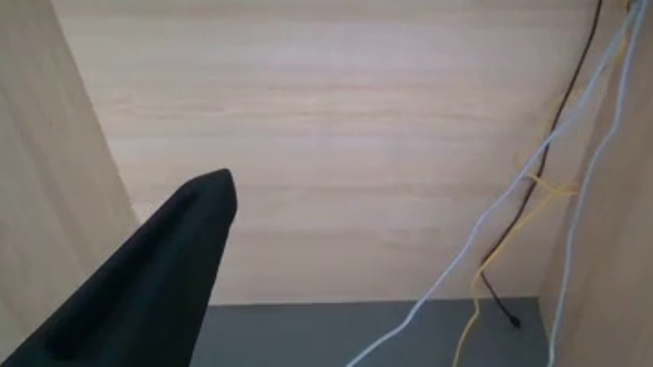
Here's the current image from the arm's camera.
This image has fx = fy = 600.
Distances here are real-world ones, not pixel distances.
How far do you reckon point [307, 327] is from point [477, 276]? 320 mm
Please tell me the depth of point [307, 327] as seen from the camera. 1111 mm
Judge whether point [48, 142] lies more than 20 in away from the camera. yep
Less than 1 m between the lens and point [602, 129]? yep
